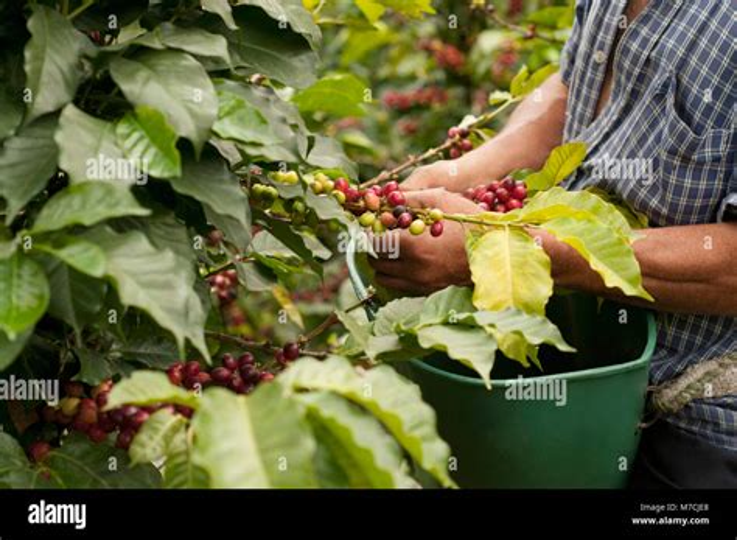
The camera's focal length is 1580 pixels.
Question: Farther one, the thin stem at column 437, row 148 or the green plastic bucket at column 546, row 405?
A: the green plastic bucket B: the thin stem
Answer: B

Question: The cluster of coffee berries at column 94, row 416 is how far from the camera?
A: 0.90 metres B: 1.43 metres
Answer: B

